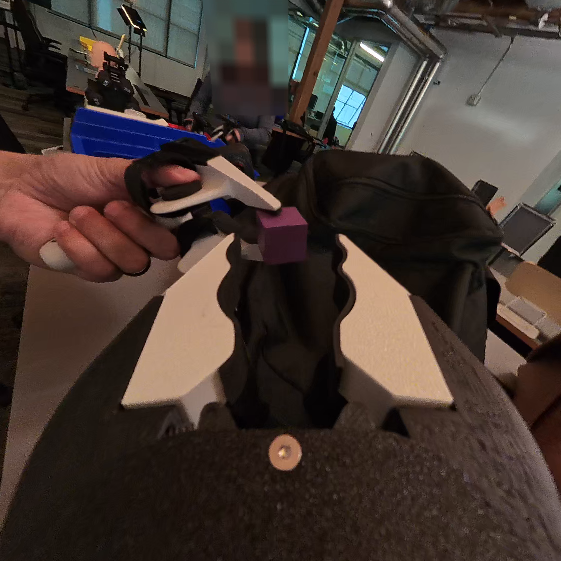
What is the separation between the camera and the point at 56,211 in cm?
19.6

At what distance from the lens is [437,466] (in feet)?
0.16

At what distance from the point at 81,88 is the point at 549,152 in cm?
520.4

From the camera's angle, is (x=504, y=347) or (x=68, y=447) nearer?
(x=68, y=447)

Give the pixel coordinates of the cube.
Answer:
[283,235]

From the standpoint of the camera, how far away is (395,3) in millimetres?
3110

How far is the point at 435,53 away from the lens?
12.775 ft

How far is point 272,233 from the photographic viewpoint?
0.15 m

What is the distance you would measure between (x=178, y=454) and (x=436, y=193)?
0.36 m

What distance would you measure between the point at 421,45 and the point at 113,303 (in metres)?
5.54

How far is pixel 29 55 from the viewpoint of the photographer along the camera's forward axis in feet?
10.67

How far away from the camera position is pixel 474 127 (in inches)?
152.63

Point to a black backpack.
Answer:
(404, 221)

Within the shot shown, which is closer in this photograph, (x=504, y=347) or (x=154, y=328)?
(x=154, y=328)

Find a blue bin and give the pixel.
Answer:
(124, 137)

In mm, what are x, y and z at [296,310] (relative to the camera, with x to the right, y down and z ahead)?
(20, 35, 339)

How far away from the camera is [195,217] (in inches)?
8.87

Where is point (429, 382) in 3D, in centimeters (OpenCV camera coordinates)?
(3.6, 2.4, 6.6)

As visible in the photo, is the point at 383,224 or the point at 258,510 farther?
the point at 383,224

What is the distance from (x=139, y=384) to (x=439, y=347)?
0.08 m

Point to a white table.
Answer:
(71,326)
